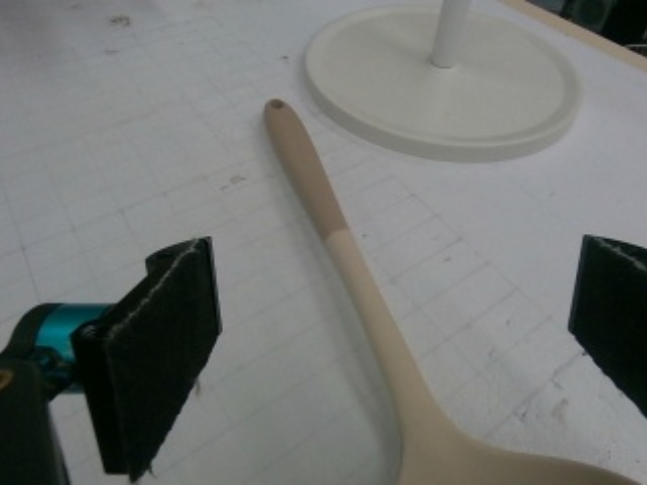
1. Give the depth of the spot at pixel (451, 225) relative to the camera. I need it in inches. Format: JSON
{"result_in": 9.3}
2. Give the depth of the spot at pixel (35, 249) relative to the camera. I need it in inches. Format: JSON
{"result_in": 8.8}
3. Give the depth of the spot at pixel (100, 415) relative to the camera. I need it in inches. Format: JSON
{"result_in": 2.5}
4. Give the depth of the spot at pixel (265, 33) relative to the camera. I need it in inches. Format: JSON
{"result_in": 14.6}
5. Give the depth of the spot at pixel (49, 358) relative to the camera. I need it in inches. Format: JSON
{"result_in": 2.7}
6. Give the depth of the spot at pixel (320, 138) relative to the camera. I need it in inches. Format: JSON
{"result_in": 11.1}
